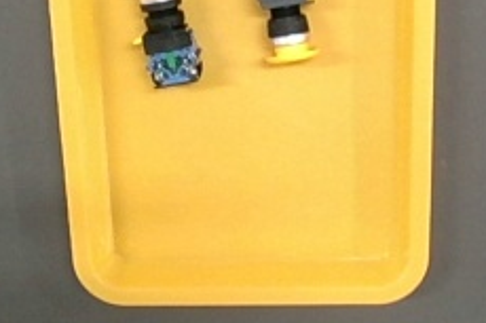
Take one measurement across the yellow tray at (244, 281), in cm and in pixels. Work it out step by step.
Physical size ~ 26.4 cm
Edge pixels: (55, 71), (434, 71)
Size in the image = 434 - 55 = 379 px
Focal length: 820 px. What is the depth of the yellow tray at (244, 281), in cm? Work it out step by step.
Depth = focal length * physical size / size in the image = 820 * 26.4 / 379 = 57.1 cm
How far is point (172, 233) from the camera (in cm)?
63.1
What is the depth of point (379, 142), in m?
0.608
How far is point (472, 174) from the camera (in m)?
0.612
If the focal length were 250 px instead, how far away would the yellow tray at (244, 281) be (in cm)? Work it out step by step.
Depth = focal length * physical size / size in the image = 250 * 26.4 / 379 = 17.4 cm
